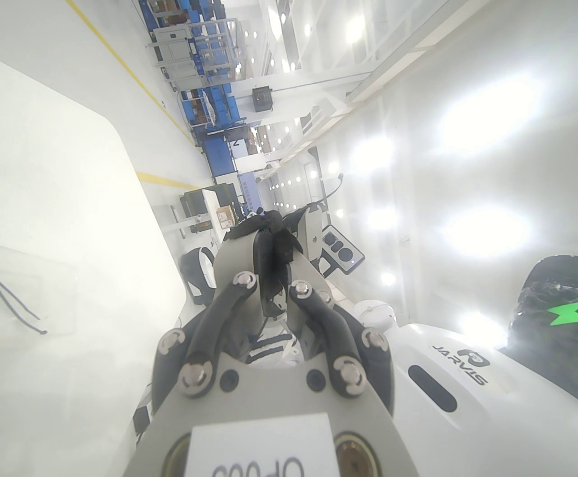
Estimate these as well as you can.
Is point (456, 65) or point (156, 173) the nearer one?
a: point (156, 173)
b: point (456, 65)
a
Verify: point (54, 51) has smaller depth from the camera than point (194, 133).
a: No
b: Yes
b
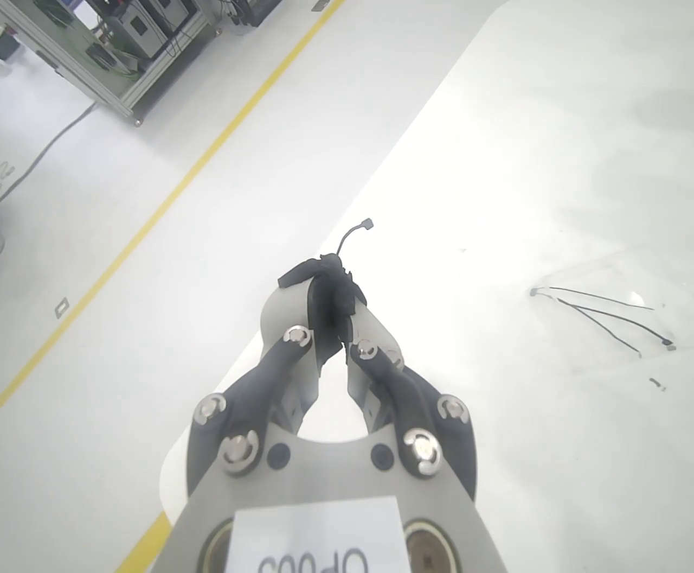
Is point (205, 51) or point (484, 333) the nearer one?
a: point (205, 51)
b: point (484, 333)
b
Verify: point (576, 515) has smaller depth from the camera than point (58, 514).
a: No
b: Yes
b
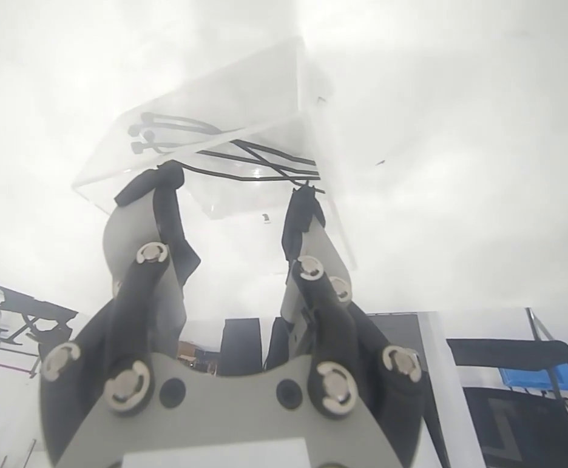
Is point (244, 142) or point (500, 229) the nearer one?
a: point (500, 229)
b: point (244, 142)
b
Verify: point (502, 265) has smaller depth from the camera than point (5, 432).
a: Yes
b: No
a
